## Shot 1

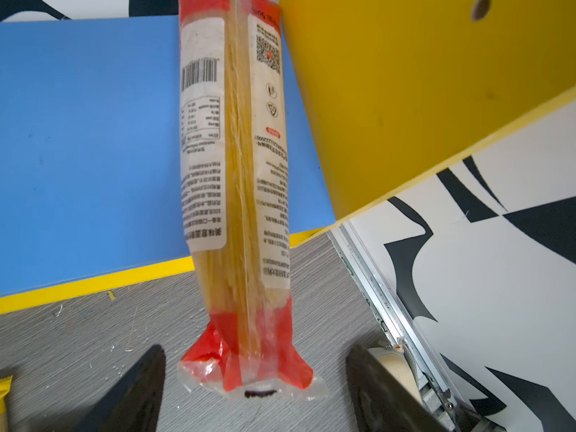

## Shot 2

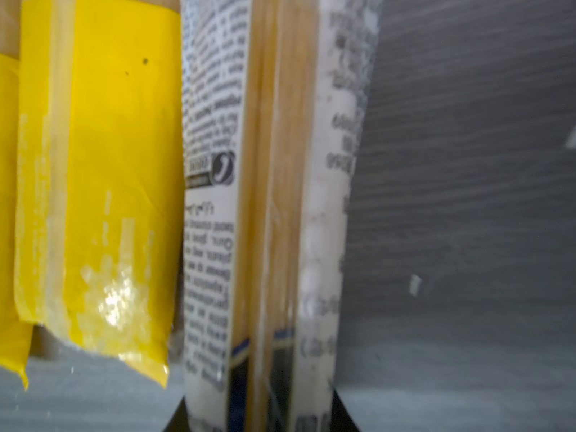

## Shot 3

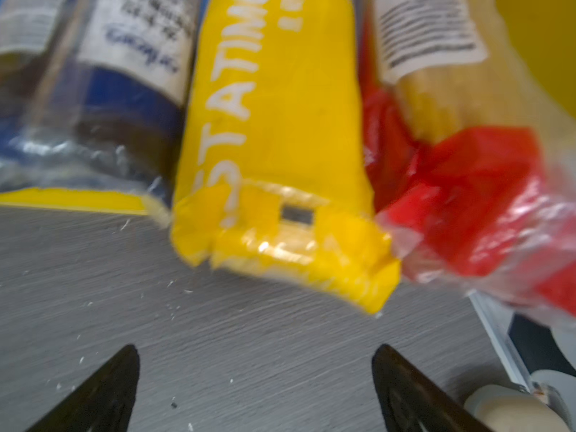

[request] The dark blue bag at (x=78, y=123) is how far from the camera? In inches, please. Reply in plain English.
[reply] Estimated at 2.9 inches.
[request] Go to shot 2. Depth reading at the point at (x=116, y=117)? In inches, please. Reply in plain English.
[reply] It's roughly 3.6 inches from the lens.
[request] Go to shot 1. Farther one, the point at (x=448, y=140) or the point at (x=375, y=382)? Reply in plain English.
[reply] That would be the point at (x=448, y=140).
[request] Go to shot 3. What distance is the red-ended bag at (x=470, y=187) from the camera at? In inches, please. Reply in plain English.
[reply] I'd say 3.2 inches.
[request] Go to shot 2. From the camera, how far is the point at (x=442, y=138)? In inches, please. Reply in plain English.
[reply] Somewhere near 4.2 inches.
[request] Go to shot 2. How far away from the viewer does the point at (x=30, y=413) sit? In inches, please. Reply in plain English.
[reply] Its depth is about 5.3 inches.
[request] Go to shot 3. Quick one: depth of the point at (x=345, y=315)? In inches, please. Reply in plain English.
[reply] Around 9.6 inches.
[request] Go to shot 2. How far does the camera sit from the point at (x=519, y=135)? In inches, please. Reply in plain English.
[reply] About 4.2 inches.
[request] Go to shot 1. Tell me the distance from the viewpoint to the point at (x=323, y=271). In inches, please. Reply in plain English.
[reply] 13.2 inches or so.
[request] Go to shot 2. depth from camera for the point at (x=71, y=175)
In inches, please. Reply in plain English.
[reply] Somewhere near 3.7 inches.
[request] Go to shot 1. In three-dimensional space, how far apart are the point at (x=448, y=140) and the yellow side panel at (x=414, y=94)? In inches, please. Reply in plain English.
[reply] Roughly 1.0 inches.
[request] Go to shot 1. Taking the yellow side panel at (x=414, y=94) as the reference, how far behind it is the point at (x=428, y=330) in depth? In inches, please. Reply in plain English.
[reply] About 10.4 inches further away.
